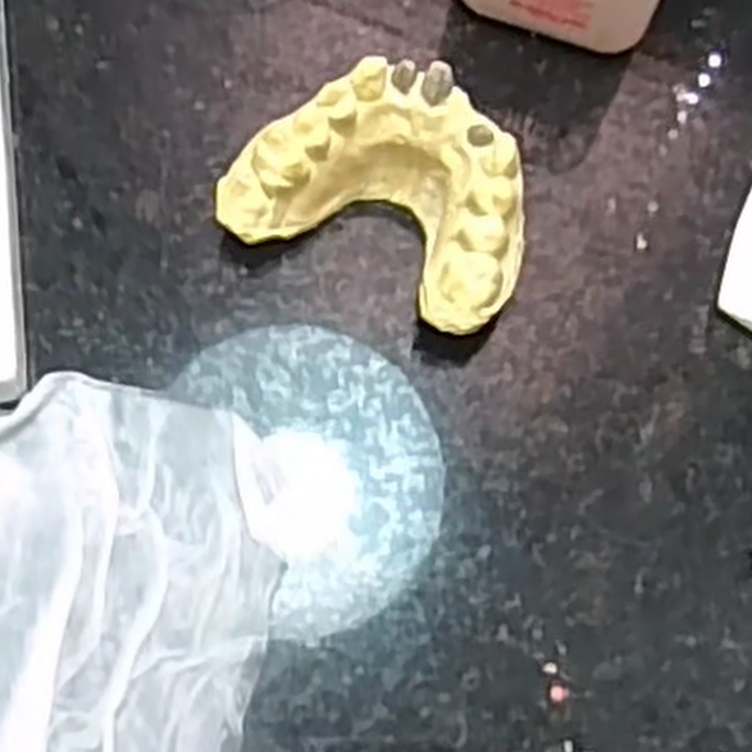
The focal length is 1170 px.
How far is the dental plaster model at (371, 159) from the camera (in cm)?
21.7
